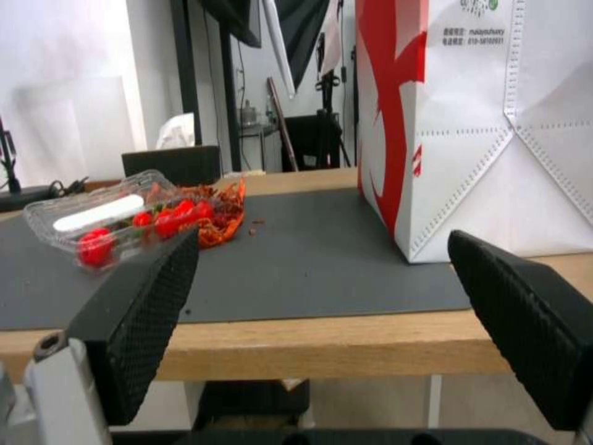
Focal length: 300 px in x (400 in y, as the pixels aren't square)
Prompt: how far between the spot at (134, 173) and the spot at (545, 50)
A: 812 millimetres B: 456 millimetres
Response: A

Prompt: The spot at (462, 34) from the spot at (559, 235), distance?
A: 170 millimetres B: 320 millimetres
Response: A

Prompt: Can you estimate how far the spot at (14, 139) is from the spot at (226, 310)?
A: 231 millimetres B: 489 millimetres C: 1035 millimetres D: 109 millimetres
Response: C

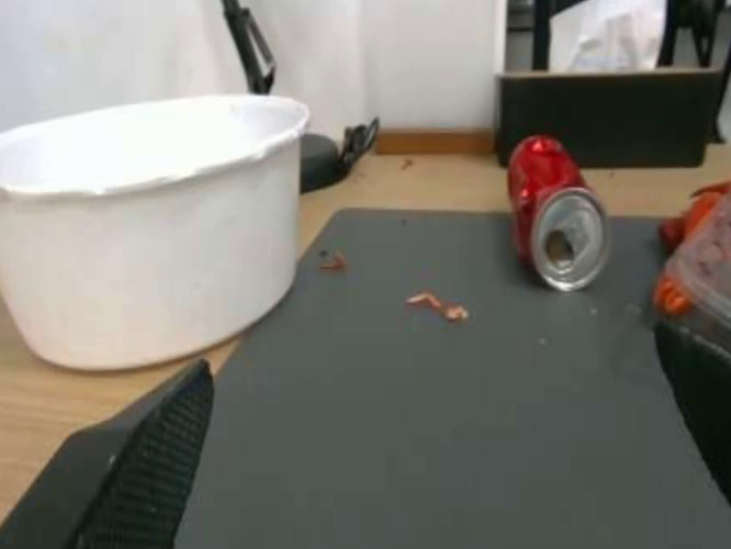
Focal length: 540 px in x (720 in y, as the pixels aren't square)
Prompt: how far between the spot at (565, 540) and the spot at (334, 92)
A: 619 millimetres B: 1272 millimetres
Response: A

Prompt: The spot at (451, 15) from the spot at (634, 314), distance?
A: 104 millimetres B: 52 millimetres C: 412 millimetres D: 207 millimetres
Response: C

Prompt: Can you estimate how far the spot at (328, 332) is from the spot at (260, 56)?
A: 172 millimetres B: 82 millimetres C: 365 millimetres D: 39 millimetres
Response: C

